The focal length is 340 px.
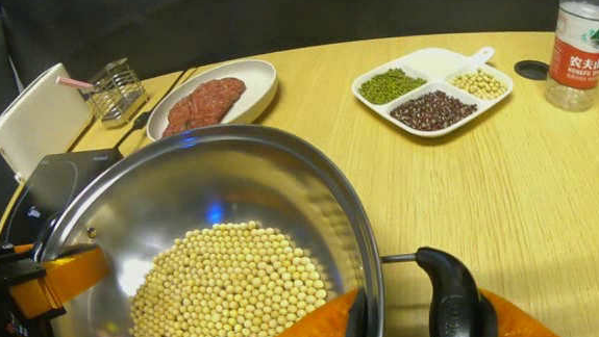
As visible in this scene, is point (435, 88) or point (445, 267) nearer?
point (445, 267)

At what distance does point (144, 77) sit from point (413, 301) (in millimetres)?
816

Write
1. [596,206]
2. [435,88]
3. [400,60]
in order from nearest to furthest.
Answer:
[596,206], [435,88], [400,60]

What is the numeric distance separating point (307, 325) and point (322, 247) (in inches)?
3.76

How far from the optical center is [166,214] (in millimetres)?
274

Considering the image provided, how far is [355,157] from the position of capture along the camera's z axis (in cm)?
32.7

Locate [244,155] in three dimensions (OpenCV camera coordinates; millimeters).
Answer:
(-40, -10, 240)

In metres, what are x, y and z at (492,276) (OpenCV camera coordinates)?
(0.125, 0.087, 0.190)

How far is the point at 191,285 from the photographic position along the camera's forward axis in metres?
0.232

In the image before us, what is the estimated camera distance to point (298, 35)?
58.4 centimetres

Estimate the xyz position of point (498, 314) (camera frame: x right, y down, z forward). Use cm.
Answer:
(6.6, 6.2, 9.4)

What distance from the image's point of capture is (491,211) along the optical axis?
0.745ft

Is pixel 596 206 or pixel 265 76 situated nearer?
pixel 596 206

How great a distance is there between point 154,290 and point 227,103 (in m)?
0.309

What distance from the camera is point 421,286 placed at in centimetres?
20.7

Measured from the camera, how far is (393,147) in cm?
32.0

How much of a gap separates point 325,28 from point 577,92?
1.445 feet

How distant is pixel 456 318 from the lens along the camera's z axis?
0.096 meters

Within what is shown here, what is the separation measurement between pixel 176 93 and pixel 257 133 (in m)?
0.357

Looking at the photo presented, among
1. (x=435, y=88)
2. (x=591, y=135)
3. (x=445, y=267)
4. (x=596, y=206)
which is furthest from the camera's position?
(x=435, y=88)

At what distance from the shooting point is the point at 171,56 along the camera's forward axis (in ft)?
2.277

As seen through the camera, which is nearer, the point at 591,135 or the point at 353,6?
the point at 591,135

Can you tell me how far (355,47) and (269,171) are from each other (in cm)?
39.0
